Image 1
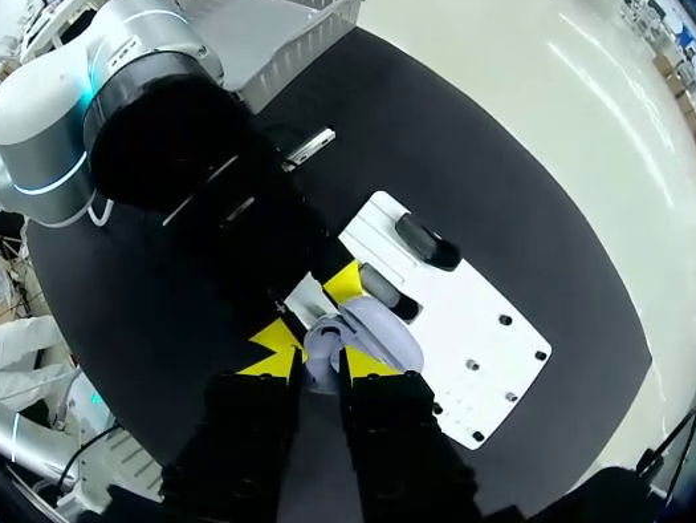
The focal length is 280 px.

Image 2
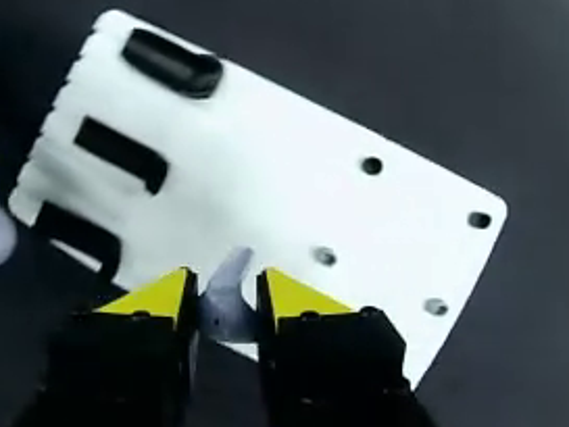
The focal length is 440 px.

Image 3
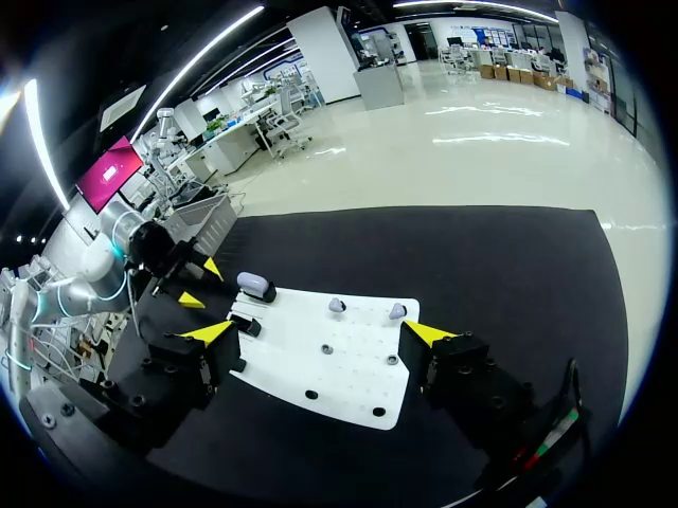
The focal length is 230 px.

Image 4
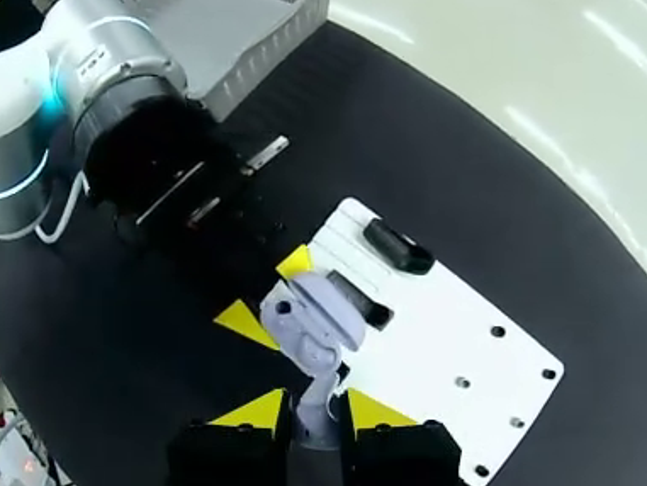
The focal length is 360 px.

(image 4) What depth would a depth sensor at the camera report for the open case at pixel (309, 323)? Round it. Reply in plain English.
18 cm or so.
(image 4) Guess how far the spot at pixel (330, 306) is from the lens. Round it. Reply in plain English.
Its depth is about 17 cm.
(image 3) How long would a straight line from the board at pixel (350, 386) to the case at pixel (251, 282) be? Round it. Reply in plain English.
I get 20 cm.
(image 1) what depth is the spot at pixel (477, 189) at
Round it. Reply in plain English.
About 28 cm.
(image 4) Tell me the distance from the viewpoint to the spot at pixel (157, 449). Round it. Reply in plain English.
Close to 30 cm.
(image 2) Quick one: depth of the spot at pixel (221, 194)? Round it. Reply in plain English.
Somewhere near 26 cm.
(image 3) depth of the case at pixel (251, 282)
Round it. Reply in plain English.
The camera is 32 cm from the case at pixel (251, 282).
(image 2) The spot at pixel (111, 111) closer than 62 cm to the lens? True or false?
true
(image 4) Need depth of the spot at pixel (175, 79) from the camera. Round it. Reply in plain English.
The spot at pixel (175, 79) sits about 22 cm away.
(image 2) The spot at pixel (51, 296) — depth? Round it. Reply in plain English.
About 27 cm from the camera.
